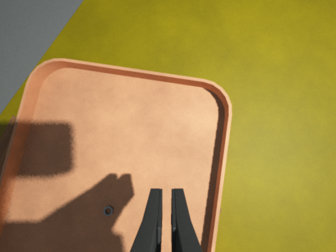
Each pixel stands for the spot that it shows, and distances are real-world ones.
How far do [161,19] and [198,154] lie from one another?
178 millimetres

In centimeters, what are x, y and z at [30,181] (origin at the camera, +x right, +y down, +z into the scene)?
(-15.8, 6.4, 24.2)

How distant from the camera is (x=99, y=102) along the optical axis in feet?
0.819

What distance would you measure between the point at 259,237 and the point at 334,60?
0.227 metres

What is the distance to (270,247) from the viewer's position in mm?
222

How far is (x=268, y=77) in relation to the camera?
0.808ft

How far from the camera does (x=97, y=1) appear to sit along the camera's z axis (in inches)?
10.73

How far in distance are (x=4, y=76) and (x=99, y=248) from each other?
125.4cm

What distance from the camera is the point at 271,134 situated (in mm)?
237

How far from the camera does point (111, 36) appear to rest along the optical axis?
0.265 metres

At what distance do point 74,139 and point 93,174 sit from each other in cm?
4.7

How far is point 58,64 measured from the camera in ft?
0.808

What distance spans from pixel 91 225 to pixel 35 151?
10.8cm

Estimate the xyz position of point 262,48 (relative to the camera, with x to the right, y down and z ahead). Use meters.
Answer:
(0.118, -0.096, 0.252)

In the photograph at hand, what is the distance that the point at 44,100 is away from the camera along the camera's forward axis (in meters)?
0.254

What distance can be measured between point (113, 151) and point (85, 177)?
42 mm

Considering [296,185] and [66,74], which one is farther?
[66,74]

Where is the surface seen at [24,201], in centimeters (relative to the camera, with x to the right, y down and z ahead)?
(-16.2, 8.5, 23.9)

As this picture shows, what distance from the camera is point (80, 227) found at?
23.2 cm

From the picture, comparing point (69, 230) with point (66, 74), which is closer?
point (69, 230)
